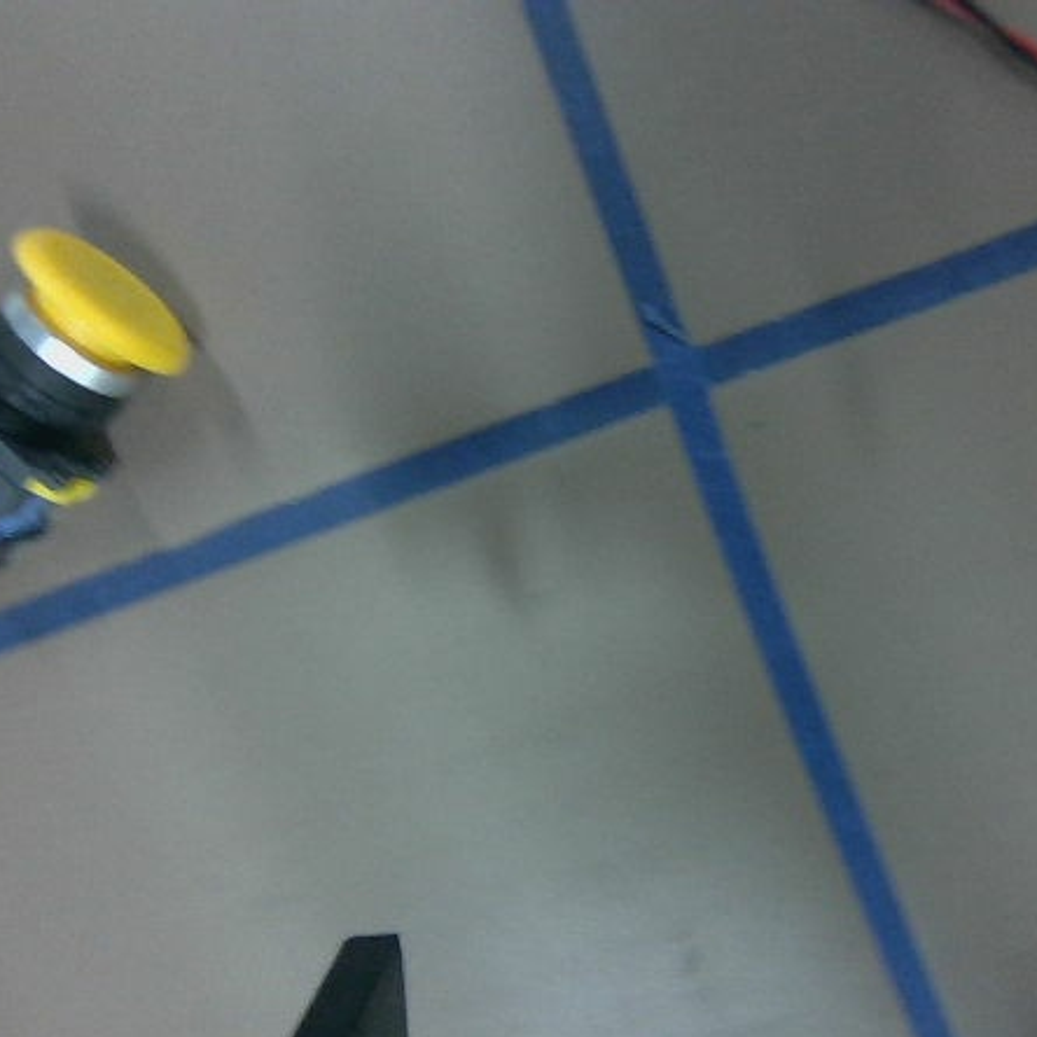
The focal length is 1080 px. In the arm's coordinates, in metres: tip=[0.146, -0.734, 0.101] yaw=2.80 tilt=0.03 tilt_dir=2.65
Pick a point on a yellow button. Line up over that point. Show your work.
Yellow button: pixel (87, 297)
Spot straight below the gripper: (680, 742)
Gap right in the picture: about -0.120 m
Gap up in the picture: about 0.107 m
Picture right, in the arm's axes = (cos(yaw), sin(yaw)) = (cos(2.80), sin(2.80)) = (-0.942, 0.335)
Picture up, in the arm's axes = (-sin(yaw), cos(yaw)) = (-0.335, -0.942)
Move = gap right * picture right + gap up * picture up = -0.120 * (-0.942, 0.335) + 0.107 * (-0.335, -0.942) = (0.077, -0.141) m
New position = tip + move = (0.146, -0.734) + (0.077, -0.141) = (0.223, -0.875) m
Length of the move = sqrt(0.077^2 + (-0.141)^2) = 0.161 m
Already lined up (within 0.02 m)? 0.161 >= 0.02, so no
